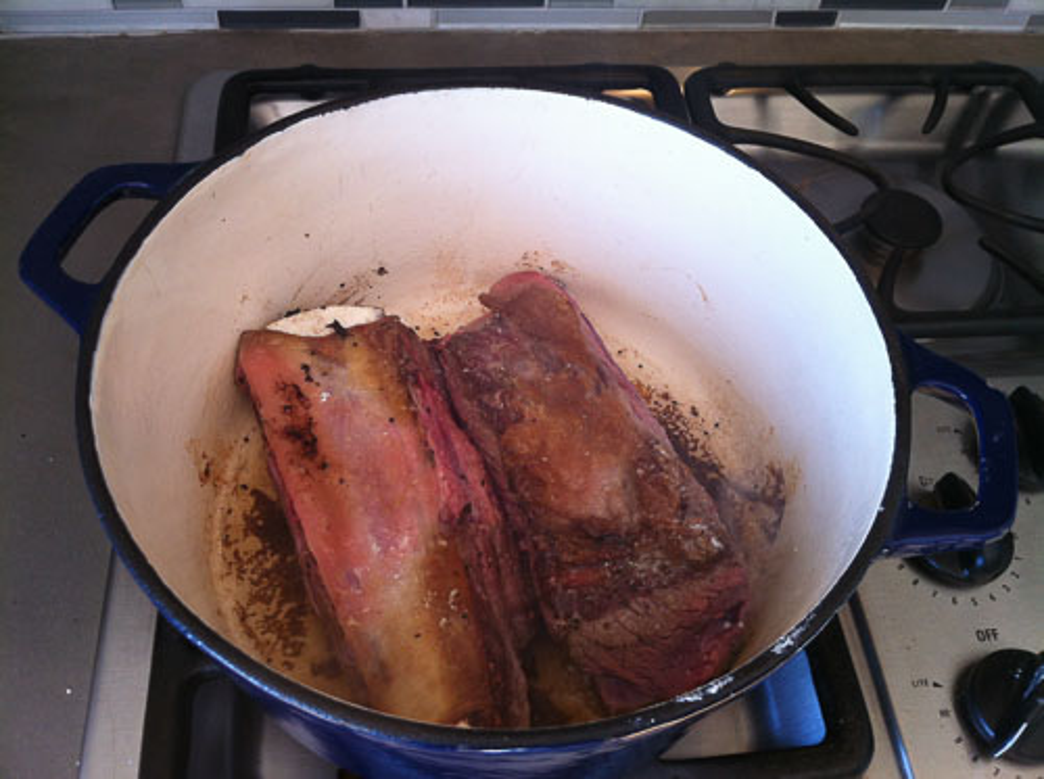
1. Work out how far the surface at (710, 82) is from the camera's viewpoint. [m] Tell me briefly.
0.658 meters.
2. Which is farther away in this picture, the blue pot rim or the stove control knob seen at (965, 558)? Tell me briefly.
The stove control knob.
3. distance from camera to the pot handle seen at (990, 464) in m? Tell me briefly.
Depth: 0.482 meters.
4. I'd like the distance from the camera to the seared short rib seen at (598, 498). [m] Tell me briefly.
Depth: 0.547 meters.
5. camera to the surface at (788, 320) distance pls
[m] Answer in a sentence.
Its depth is about 0.566 meters.
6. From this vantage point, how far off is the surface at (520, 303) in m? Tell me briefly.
Around 0.606 meters.
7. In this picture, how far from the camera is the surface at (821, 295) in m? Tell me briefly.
Maybe 0.535 meters.
